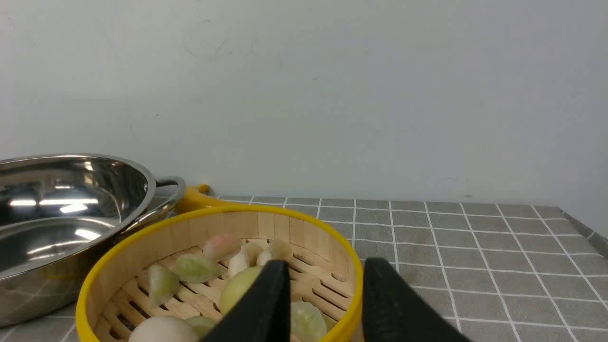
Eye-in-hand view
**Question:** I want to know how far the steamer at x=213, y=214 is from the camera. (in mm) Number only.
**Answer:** 443

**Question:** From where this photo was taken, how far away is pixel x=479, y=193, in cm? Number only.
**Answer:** 58.5

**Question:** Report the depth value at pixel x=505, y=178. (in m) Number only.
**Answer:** 0.573

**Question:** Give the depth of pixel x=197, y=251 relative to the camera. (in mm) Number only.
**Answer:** 437

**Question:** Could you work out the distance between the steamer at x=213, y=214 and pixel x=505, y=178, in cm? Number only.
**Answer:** 38.1

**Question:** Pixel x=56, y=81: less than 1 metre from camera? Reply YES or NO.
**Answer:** YES

